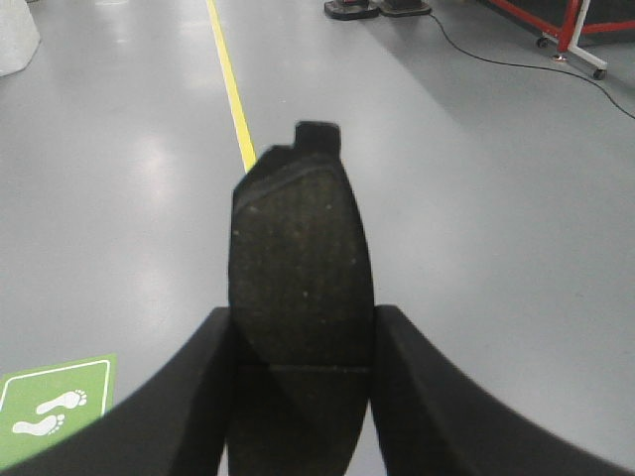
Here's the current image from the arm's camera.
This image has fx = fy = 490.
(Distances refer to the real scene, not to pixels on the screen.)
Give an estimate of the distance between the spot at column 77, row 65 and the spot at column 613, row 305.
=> ~9.8 ft
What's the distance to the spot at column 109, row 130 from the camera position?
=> ~7.6 ft
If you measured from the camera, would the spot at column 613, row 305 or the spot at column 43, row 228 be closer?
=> The spot at column 613, row 305
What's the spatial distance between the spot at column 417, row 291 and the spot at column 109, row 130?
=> ~5.4 ft
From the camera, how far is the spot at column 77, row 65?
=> ~9.7 ft
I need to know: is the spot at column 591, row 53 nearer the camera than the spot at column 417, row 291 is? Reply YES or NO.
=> NO
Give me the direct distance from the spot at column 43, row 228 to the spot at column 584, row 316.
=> ~5.8 ft
